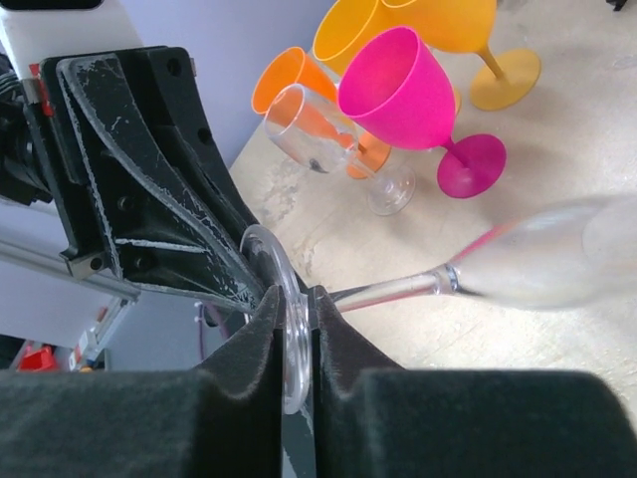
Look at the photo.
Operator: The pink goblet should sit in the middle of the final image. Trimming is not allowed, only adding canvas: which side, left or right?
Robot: right
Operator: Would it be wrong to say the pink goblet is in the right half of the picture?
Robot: no
